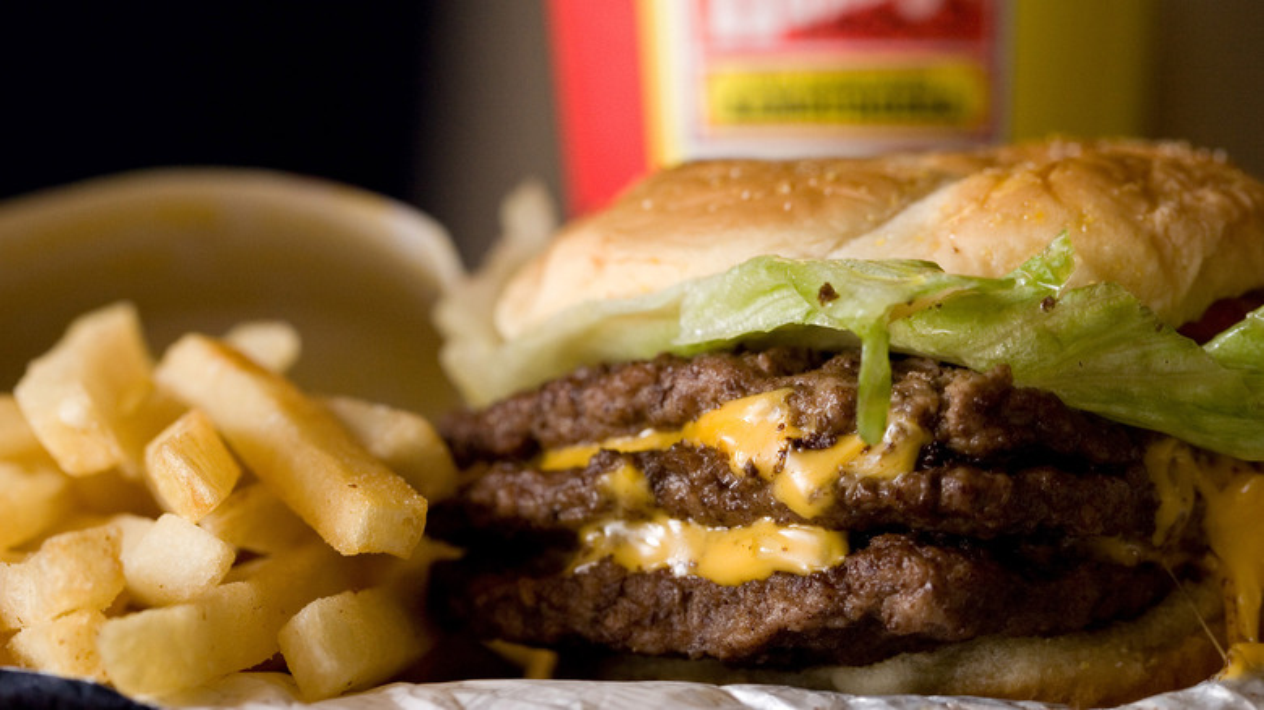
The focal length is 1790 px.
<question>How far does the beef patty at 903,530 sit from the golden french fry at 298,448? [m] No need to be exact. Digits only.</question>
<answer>0.09</answer>
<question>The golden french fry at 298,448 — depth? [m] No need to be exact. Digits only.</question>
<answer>0.26</answer>
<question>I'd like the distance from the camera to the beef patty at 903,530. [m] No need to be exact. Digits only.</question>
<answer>0.25</answer>
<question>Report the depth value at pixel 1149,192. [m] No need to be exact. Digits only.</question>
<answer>0.26</answer>
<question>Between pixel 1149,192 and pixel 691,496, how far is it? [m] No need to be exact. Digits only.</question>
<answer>0.08</answer>
